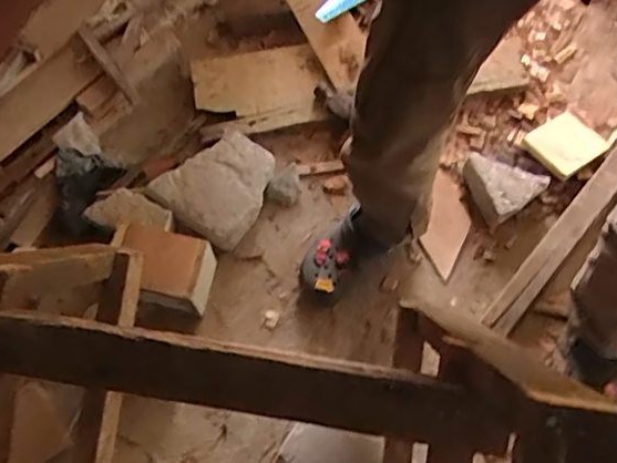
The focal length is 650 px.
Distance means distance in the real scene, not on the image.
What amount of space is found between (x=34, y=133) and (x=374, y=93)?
2.605 ft

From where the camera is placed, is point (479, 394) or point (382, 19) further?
point (382, 19)

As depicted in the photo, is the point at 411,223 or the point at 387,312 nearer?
the point at 411,223

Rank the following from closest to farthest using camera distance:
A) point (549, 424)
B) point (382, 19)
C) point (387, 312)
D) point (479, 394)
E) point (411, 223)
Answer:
point (549, 424) → point (479, 394) → point (382, 19) → point (411, 223) → point (387, 312)

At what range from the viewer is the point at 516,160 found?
1249 mm

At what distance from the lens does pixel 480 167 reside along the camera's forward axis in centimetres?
118.5

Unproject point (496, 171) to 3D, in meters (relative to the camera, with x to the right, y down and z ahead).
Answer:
(0.338, -0.108, 1.169)

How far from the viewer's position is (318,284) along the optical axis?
1115 mm

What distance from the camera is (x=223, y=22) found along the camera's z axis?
1.374 metres

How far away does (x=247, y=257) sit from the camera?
3.855 ft

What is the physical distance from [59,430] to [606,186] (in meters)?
1.026

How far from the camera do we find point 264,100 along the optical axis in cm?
127.1

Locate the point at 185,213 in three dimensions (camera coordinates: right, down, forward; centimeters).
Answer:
(-21.8, -3.2, 114.2)

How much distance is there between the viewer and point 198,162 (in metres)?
1.188

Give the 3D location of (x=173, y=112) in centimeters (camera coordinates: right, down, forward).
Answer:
(-26.5, -23.3, 126.0)

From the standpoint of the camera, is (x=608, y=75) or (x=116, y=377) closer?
(x=116, y=377)

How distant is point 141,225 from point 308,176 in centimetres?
32.5

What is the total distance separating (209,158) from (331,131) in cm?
24.2

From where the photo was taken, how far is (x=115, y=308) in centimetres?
91.9

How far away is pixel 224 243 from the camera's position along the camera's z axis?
1.156 metres

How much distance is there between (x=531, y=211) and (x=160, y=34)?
0.811 metres

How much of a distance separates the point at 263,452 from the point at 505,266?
52.6 cm

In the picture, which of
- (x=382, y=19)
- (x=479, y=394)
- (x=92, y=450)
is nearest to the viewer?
(x=479, y=394)
